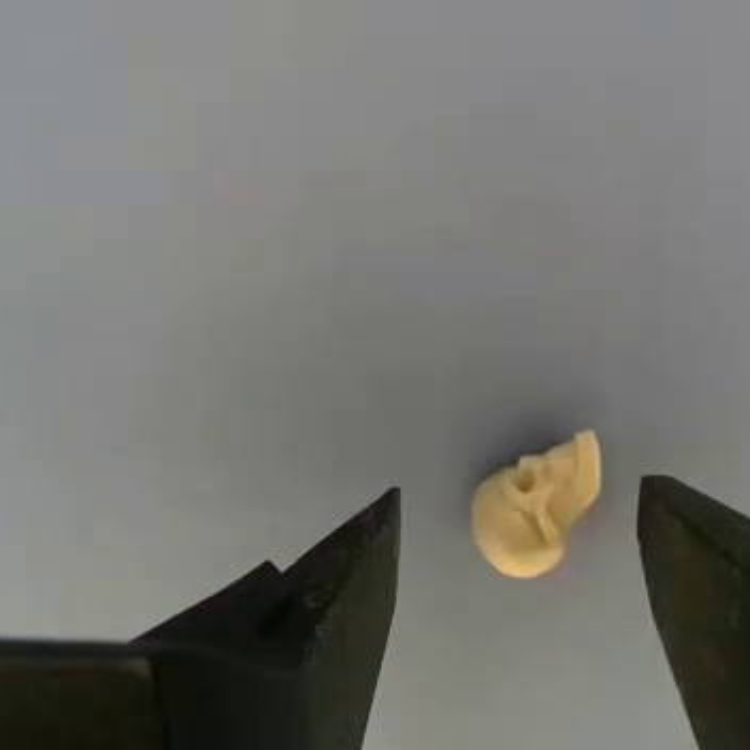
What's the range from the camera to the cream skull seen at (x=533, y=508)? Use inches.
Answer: The depth is 4 in.
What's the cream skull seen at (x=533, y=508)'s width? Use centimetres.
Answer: Roughly 2 cm.
